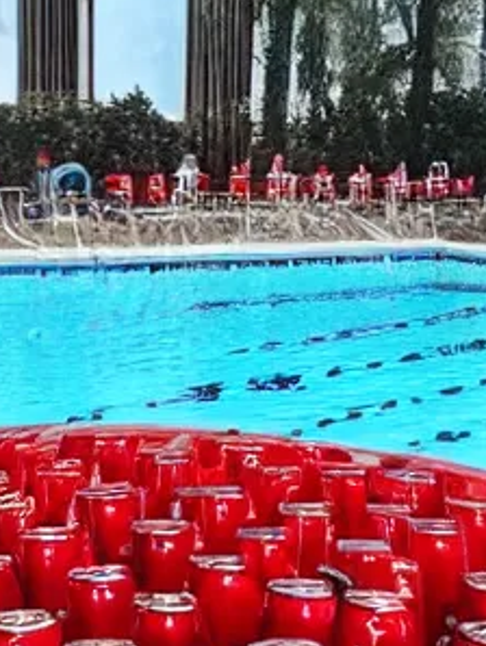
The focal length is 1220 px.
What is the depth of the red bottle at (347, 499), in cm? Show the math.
Endpoints: (344, 463), (346, 536)
True span ≈ 11.5 cm
Apparent span = sqrt((346 - 344)^2 + (536 - 463)^2) = 73 px
Depth = focal length * true span / apparent span = 1220 * 11.5 / 73 = 192.2 cm
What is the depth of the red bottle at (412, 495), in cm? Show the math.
Endpoints: (374, 491), (441, 491)
True span ≈ 10.4 cm
Apparent span = 441 - 374 = 67 px
Depth = focal length * true span / apparent span = 1220 * 10.4 / 67 = 189.4 cm
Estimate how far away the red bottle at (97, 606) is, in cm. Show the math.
Endpoints: (101, 564), (101, 637)
True span ≈ 7.8 cm
Apparent span = 637 - 564 = 73 px
Depth = focal length * true span / apparent span = 1220 * 7.8 / 73 = 130.4 cm
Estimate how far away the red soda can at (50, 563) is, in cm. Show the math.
Endpoints: (55, 526), (55, 613)
True span ≈ 10.5 cm
Apparent span = 613 - 526 = 87 px
Depth = focal length * true span / apparent span = 1220 * 10.5 / 87 = 147.2 cm
